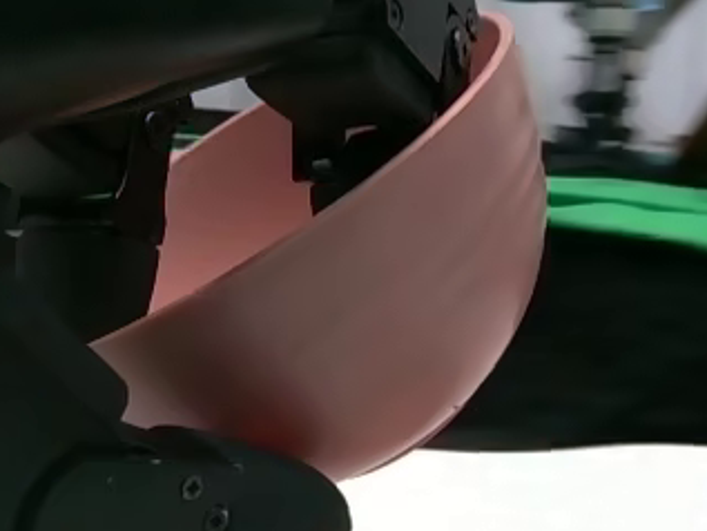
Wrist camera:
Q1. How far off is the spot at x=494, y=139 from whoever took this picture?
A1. 133 millimetres

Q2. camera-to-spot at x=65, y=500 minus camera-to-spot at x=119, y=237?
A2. -52 millimetres

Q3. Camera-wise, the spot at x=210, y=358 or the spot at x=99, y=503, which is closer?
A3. The spot at x=99, y=503

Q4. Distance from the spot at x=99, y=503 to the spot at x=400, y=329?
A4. 52 millimetres

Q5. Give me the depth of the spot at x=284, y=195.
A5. 224 millimetres

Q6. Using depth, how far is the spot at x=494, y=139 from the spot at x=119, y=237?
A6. 61 millimetres

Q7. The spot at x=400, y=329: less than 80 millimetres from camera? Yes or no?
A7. No

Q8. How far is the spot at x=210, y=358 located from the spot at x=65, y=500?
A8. 33 millimetres

